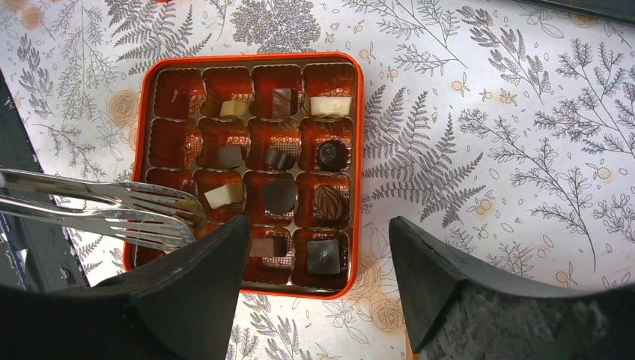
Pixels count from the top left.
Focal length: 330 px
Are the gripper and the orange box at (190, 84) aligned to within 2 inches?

No.

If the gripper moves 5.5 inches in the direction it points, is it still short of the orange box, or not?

Yes.

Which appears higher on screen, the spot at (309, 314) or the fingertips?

The fingertips.

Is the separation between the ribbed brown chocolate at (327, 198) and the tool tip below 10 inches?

Yes.

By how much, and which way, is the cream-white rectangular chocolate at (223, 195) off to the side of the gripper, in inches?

Left 3.2 inches.

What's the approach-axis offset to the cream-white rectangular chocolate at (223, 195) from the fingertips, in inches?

Around 3.3 inches.

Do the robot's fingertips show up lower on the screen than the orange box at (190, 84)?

Yes.

